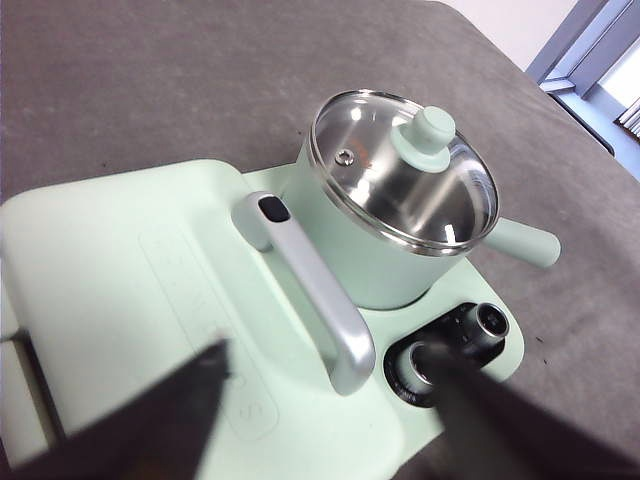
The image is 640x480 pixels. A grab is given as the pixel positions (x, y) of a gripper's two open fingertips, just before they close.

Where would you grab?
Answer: [[258, 307], [342, 282]]

